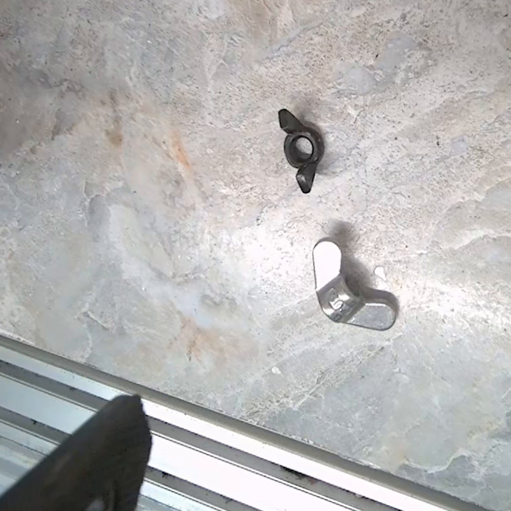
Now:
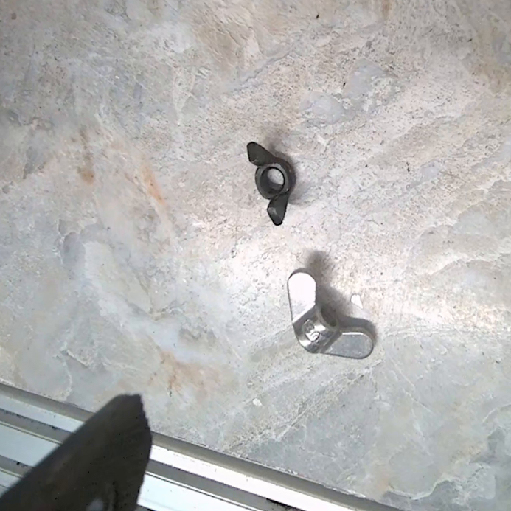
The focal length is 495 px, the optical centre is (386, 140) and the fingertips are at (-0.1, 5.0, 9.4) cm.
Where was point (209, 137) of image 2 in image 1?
[238, 104]
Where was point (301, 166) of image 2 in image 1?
[330, 136]
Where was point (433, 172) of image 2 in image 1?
[463, 146]
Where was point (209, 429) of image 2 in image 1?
[226, 395]
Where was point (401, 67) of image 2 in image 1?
[435, 40]
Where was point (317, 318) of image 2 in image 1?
[341, 287]
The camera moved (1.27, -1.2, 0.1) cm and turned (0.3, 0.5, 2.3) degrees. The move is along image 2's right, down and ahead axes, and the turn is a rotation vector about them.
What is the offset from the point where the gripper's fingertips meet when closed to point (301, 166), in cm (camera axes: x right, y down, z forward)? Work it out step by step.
Match in image 1: (330, 136)
Lens distortion: small
Corrected for the turn = (330, 136) rotated by (-0.3, -0.5, -2.3) degrees = (326, 141)
Shift in x = 326 − 301 = 25 px
Pixels from centre = 326 − 386 = -60 px
Depth = (focal length × move right − pixels from centre × move ahead) ÷ shift = (495 × 1.27 − (-60) × 0.1) ÷ 25 = (628.65 − (-6)) ÷ 25 = 634.65 ÷ 25 = 25.4 cm
Right of the camera = (x − centre x) × depth ÷ focal length = (301 − 386) × 25.4 ÷ 495 = -4.4 cm
Down from the camera = (y − centre y) × depth ÷ focal length = (166 − 140) × 25.4 ÷ 495 = 1.3 cm
Offset = (right, down, depth) − fingertips = (-4.4, 1.3, 25.4) − (-0.1, 5.0, 9.4) = (-4.3, -3.7, 16.0) cm
Between the fingers? no
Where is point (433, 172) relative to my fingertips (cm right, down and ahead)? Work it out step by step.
Match in image 1: (463, 146)
Lens distortion: small
Corrected for the turn = (463, 146) rotated by (-0.3, -0.5, -2.3) degrees = (459, 146)
Shift in x = 459 − 433 = 26 px
Pixels from centre = 459 − 386 = 73 px
Depth = (focal length × move right − pixels from centre × move ahead) ÷ shift = (495 × 1.27 − 73 × 0.1) ÷ 26 = (628.65 − 7.3) ÷ 26 = 621.35 ÷ 26 = 23.9 cm
Right of the camera = (x − centre x) × depth ÷ focal length = (433 − 386) × 23.9 ÷ 495 = 2.3 cm
Down from the camera = (y − centre y) × depth ÷ focal length = (172 − 140) × 23.9 ÷ 495 = 1.5 cm
Offset = (right, down, depth) − fingertips = (2.3, 1.5, 23.9) − (-0.1, 5.0, 9.4) = (2.4, -3.5, 14.5) cm
Between the fingers? no
